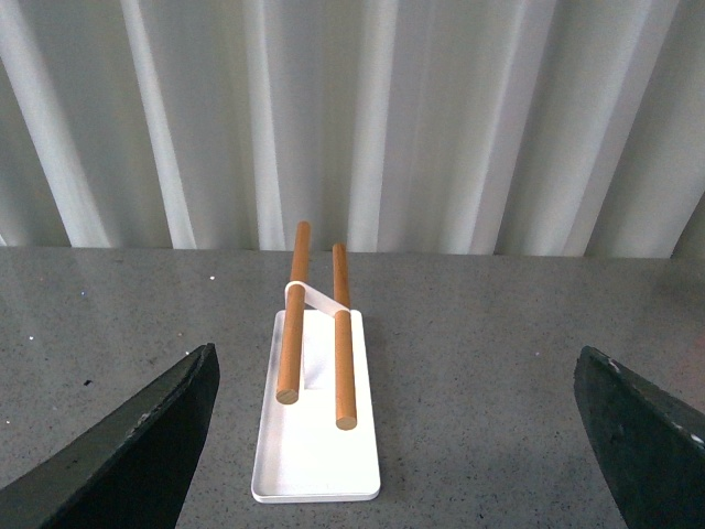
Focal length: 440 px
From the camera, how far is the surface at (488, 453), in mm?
Approximately 404 mm.
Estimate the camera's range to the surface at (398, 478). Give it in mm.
Approximately 379 mm.
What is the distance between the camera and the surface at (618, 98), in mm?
Approximately 572 mm.
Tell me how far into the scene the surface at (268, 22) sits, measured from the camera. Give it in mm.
Approximately 512 mm.
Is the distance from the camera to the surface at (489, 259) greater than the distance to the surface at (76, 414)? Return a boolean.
True
